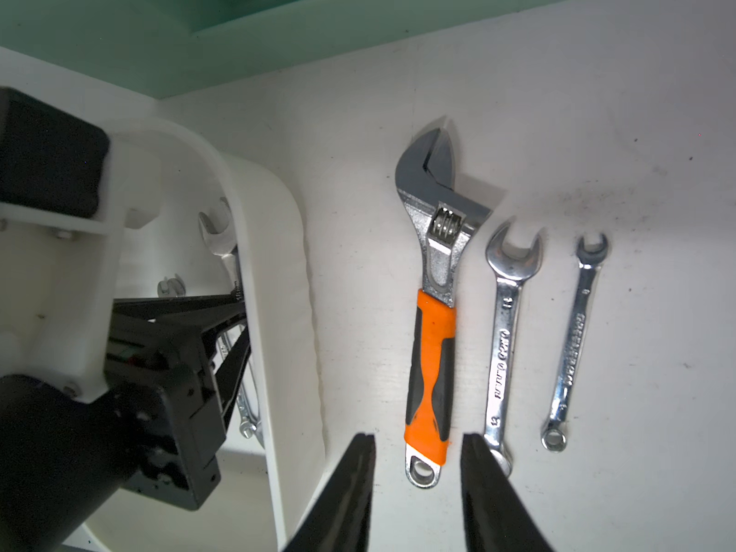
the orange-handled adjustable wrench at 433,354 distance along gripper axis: 7.8 centimeters
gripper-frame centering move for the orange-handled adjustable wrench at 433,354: 1.2 centimeters right, 3.0 centimeters down
